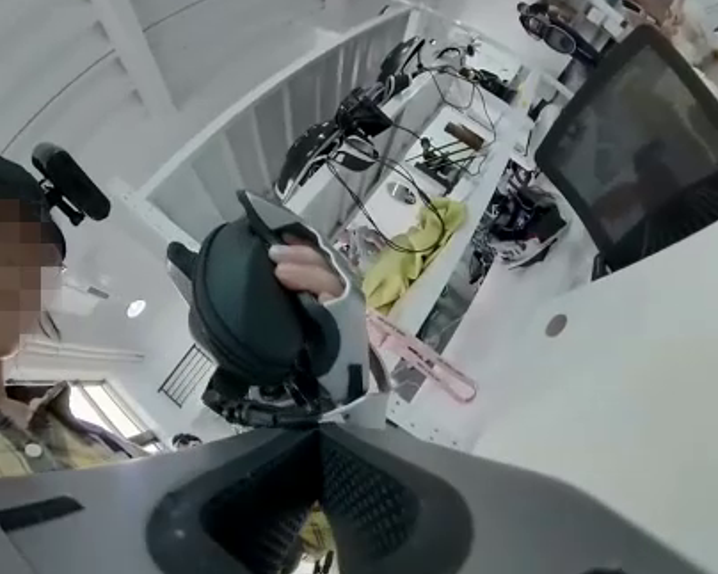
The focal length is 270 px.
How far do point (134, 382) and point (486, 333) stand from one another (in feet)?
21.465

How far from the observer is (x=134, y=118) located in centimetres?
121.4

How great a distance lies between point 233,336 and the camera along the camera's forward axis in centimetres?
11.4

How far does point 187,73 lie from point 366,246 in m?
2.541

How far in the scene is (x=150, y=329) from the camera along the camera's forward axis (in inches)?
182.68

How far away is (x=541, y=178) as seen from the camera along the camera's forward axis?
1516 millimetres

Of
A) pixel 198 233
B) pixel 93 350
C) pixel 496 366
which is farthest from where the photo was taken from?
pixel 93 350

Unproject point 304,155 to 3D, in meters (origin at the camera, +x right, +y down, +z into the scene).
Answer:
(-0.175, -0.450, 0.848)

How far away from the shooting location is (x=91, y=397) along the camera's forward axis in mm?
3479

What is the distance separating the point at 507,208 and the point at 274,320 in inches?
56.12

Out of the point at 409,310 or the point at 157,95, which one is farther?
the point at 157,95

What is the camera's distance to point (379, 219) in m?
3.963

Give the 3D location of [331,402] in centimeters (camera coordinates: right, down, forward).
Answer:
(-1.5, 6.8, 14.9)

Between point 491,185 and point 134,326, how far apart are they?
640.6cm

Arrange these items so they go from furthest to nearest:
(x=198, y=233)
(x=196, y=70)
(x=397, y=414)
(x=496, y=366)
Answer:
(x=196, y=70) > (x=198, y=233) > (x=496, y=366) > (x=397, y=414)

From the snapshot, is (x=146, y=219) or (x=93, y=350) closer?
(x=146, y=219)

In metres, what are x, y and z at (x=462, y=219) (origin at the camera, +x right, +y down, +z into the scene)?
(0.302, -0.193, 0.756)

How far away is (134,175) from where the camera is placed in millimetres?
1480

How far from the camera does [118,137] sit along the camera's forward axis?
3.912 feet

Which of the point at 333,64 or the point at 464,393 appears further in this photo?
the point at 333,64

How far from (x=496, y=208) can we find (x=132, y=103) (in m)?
2.245

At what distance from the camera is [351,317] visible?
146mm

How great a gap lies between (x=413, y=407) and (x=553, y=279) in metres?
0.631
